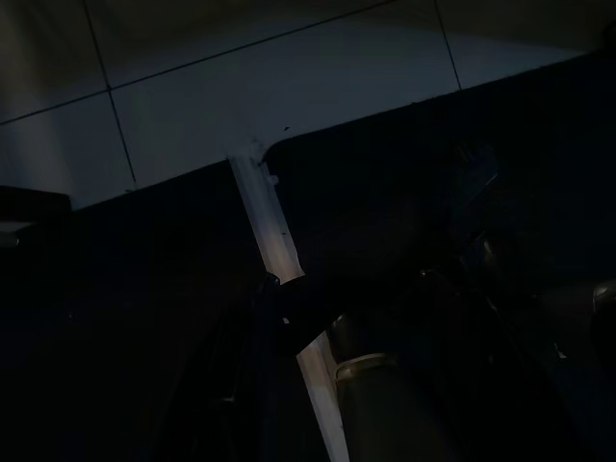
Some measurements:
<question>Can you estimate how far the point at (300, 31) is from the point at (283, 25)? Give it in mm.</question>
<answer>33mm</answer>
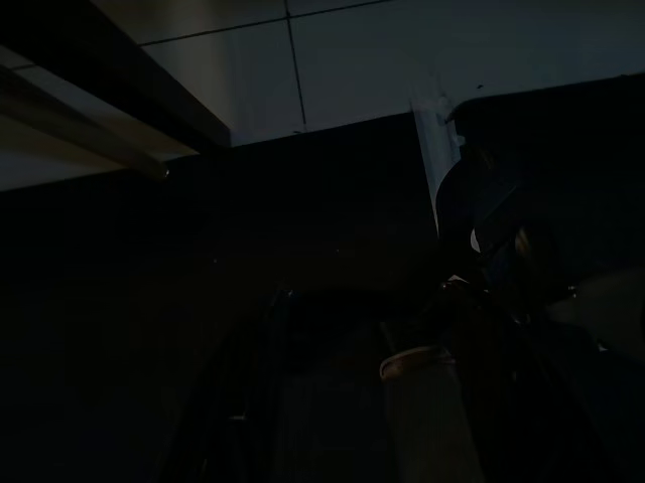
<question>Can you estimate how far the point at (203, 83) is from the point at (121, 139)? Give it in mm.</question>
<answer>183mm</answer>
